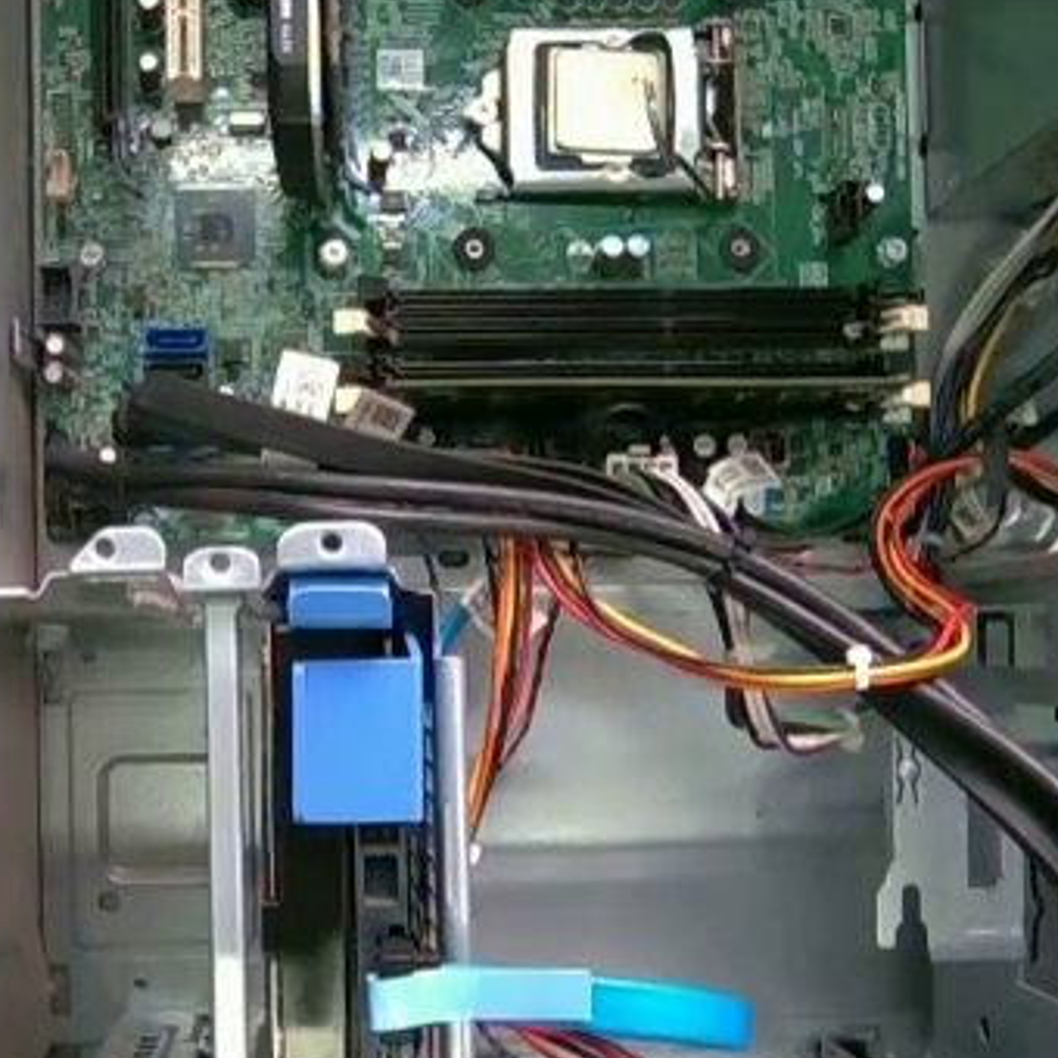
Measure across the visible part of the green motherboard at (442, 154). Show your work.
Actual size ≈ 24.4 cm
Edges: (39, 165), (913, 142)
Size in pixels = √((913 - 39)² + (165 - 142)²) = 874 px
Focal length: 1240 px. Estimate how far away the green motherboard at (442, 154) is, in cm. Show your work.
Depth = focal length · actual size / size in pixels = 1240 · 24.4 / 874 = 34.6 cm
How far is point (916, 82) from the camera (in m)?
0.348
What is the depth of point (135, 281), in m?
0.336
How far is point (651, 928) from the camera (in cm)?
35.4
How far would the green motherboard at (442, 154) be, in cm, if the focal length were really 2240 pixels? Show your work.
Depth = focal length · actual size / size in pixels = 2240 · 24.4 / 874 = 62.5 cm
